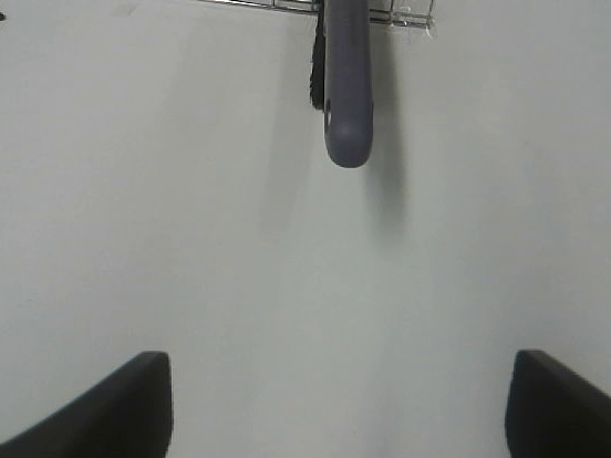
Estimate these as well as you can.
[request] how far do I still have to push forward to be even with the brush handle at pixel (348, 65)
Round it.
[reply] Estimated 24 centimetres.
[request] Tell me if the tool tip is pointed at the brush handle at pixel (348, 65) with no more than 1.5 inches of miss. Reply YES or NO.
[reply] NO
